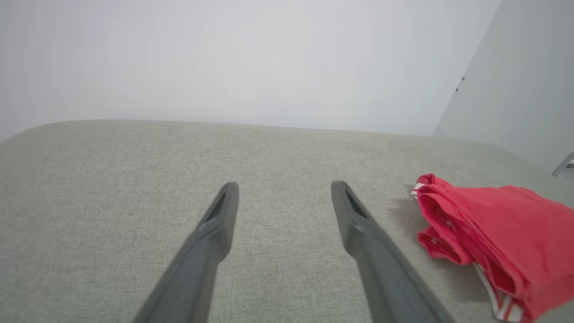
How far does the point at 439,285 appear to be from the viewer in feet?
0.727

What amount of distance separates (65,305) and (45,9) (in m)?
0.541

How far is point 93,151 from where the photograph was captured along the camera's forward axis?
1.045ft

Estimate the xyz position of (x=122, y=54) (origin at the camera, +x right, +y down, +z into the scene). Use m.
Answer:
(-0.346, -0.224, 0.474)

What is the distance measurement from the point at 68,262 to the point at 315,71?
0.570 m

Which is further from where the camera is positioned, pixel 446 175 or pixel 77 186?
pixel 446 175

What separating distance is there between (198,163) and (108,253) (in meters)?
0.144

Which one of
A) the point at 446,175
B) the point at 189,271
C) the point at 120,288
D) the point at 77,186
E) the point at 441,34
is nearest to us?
the point at 189,271

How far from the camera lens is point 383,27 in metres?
0.566

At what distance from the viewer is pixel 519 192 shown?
28.2 cm

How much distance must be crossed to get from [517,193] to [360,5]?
1.586ft

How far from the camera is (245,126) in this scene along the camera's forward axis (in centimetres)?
43.9

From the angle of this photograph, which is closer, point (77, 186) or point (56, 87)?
point (77, 186)

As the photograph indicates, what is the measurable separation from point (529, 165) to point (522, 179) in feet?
0.503

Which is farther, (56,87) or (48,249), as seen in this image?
(56,87)

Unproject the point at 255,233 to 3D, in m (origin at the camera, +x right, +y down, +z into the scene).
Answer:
(-0.031, 0.071, 0.236)

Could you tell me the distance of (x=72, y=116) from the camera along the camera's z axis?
512 millimetres

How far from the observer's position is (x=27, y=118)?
1.611ft

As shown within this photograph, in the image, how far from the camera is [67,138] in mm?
342

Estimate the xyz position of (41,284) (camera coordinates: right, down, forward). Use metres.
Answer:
(-0.191, 0.096, 0.174)

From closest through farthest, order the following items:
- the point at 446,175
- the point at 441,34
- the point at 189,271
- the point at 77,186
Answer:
the point at 189,271 < the point at 77,186 < the point at 446,175 < the point at 441,34

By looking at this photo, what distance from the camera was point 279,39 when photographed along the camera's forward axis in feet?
1.735

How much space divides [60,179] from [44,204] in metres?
0.044
